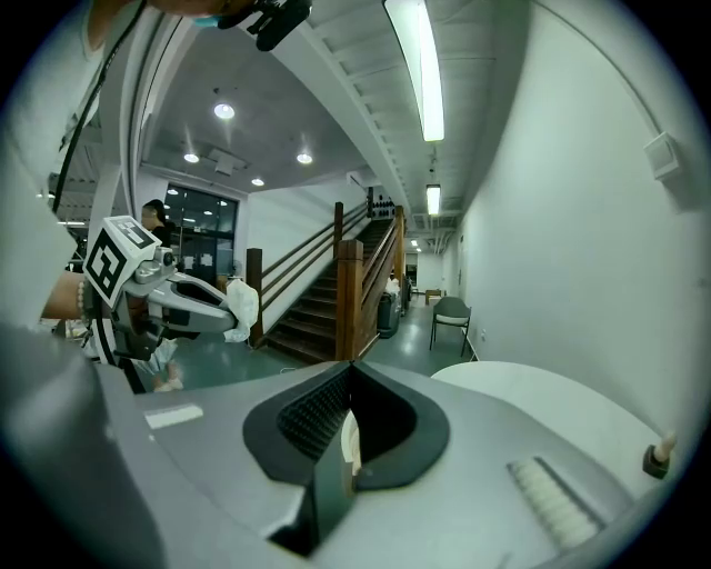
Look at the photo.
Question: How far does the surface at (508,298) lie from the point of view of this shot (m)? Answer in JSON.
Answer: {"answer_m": 1.01}

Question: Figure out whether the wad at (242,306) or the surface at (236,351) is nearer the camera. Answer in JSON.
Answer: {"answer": "wad at (242,306)"}

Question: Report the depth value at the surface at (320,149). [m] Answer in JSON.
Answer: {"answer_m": 4.13}

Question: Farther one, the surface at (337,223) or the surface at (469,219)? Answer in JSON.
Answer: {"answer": "surface at (337,223)"}

